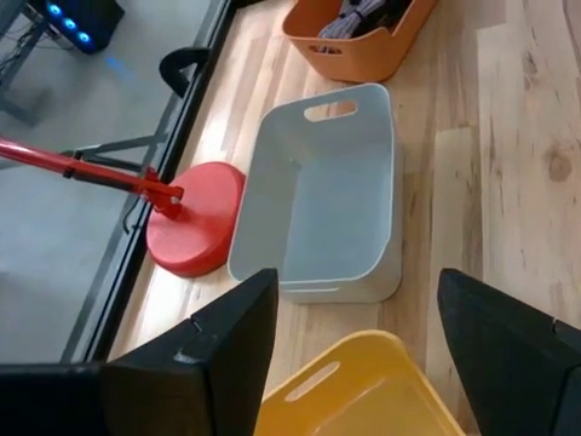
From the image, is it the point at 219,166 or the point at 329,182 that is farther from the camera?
the point at 219,166

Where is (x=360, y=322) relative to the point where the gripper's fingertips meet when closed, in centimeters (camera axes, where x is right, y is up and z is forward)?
(4.2, -7.4, 24.0)

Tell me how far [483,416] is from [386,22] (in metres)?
0.527

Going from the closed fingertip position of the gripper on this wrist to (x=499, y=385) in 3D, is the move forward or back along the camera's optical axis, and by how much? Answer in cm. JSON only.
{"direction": "back", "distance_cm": 3.6}

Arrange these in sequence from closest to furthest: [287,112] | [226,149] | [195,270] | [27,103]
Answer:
[287,112] → [195,270] → [226,149] → [27,103]

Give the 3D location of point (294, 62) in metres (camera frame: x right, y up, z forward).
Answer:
(0.007, 0.230, 0.583)

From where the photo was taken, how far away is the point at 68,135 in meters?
3.108

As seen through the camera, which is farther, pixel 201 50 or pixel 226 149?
pixel 201 50

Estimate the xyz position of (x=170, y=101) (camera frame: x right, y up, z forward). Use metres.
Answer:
(-0.791, 0.775, 2.693)

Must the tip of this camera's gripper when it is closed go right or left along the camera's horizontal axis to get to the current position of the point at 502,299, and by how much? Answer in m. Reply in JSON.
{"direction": "right", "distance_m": 0.024}

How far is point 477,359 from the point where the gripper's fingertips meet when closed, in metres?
0.035

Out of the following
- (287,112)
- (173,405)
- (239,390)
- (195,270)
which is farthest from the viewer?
(195,270)

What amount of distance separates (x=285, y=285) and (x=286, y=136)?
0.187 meters

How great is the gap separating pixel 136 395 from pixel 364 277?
0.250m

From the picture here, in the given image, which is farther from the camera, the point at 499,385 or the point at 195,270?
the point at 195,270

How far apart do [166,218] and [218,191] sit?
0.078m

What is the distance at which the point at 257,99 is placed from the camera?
581mm

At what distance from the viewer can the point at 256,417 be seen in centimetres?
8.8

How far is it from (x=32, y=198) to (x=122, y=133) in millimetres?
847

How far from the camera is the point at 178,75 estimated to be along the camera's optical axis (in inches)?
27.23

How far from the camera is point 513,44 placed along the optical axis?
1.355 feet

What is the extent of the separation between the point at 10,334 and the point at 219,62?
2.354m

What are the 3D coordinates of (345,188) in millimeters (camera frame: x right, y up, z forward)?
(61, 32, 425)

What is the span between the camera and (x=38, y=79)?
3936 mm

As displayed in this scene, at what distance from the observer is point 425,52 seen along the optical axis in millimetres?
470

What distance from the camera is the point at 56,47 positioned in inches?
158.63

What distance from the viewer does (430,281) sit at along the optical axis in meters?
0.335
